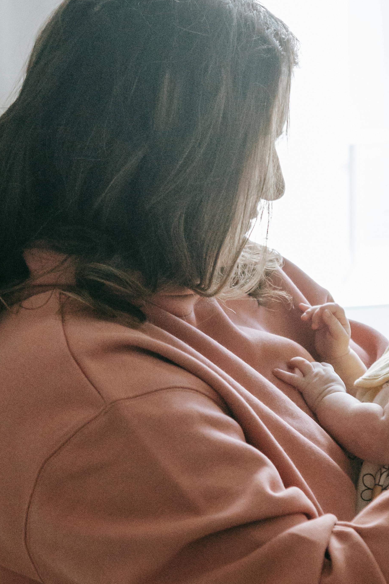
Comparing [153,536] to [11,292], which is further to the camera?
[11,292]

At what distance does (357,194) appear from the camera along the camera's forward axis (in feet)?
7.58

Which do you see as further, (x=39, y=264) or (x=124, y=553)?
(x=39, y=264)

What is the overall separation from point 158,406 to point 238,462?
0.26 ft

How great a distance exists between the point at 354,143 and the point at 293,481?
4.71 ft

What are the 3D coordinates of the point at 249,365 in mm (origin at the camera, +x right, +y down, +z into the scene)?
(57, 77, 1120)

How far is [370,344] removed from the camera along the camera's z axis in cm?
138

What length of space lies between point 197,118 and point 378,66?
1409 mm

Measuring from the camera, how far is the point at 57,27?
98cm

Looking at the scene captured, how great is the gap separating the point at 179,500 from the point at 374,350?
24.5 inches

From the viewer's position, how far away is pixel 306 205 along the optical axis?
1985 millimetres

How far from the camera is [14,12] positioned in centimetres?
184

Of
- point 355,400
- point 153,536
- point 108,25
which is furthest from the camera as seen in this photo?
point 355,400

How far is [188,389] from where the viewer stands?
883mm

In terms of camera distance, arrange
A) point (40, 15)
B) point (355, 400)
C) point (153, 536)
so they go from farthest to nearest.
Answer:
point (40, 15)
point (355, 400)
point (153, 536)

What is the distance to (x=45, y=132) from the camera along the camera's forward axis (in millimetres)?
962

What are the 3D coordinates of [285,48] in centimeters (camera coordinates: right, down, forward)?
(8, -22, 101)

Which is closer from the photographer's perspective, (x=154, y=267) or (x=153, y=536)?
(x=153, y=536)

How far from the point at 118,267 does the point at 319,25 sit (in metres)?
1.16

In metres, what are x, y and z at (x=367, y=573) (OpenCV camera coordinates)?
(0.14, 0.22, 0.81)

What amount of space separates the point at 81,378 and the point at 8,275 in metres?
0.18

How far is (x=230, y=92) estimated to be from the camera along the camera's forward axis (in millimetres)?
956

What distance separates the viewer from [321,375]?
117 centimetres
